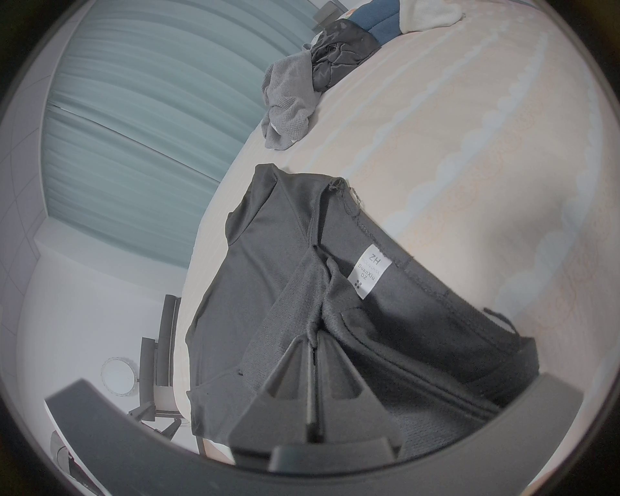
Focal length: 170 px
The spot at pixel (435,313) lies at roughly seven centimetres from the camera.
The spot at pixel (250,206) lies at roughly twenty-nine centimetres from the camera.
The spot at pixel (385,323) lies at roughly nine centimetres from the camera.
The spot at pixel (173,176) lies at roughly one hundred twenty-seven centimetres from the camera.
The spot at pixel (431,233) lies at roughly eight centimetres from the camera.
The spot at pixel (191,208) lies at roughly one hundred fifty-six centimetres from the camera.
